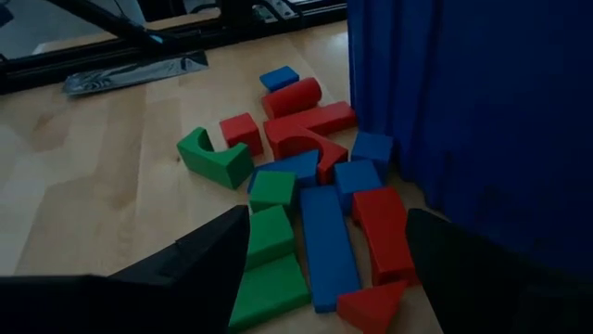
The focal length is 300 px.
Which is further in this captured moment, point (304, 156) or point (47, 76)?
point (47, 76)

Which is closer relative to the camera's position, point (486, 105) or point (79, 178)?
point (486, 105)

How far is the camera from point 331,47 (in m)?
0.435

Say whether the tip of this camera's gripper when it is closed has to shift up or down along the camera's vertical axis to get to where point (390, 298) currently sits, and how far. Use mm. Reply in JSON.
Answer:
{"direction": "down", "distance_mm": 52}

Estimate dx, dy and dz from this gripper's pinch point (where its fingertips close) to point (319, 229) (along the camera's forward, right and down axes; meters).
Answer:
(0.099, 0.004, 0.024)

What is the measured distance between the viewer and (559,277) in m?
0.060

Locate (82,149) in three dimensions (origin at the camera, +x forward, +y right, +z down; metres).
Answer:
(0.318, -0.231, -0.019)

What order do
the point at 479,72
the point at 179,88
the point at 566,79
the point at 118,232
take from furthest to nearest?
the point at 179,88 > the point at 118,232 > the point at 479,72 > the point at 566,79

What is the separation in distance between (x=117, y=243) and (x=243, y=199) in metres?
0.102

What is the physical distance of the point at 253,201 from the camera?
0.215 metres

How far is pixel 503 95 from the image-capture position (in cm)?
13.6

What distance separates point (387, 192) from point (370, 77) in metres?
0.094

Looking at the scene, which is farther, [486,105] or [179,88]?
[179,88]

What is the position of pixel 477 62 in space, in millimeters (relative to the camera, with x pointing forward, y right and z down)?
(142, 85, -50)

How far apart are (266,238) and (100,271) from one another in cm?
13.0

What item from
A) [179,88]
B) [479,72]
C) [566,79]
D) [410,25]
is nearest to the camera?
[566,79]

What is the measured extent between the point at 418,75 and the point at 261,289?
16.2 centimetres

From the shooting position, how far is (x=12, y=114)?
38.0 centimetres

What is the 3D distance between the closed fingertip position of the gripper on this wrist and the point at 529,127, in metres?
0.099

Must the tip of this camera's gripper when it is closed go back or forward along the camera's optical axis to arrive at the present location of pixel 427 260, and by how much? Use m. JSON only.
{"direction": "back", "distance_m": 0.019}

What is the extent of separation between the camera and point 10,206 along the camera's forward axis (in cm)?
26.8

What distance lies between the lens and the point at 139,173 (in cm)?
28.4

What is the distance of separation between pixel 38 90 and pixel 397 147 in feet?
1.607

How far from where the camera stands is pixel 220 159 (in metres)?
0.249

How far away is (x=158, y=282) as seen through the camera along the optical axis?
5.7 cm

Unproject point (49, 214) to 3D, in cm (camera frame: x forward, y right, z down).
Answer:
(25.7, -21.6, 4.0)

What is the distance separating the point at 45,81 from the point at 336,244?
480 mm
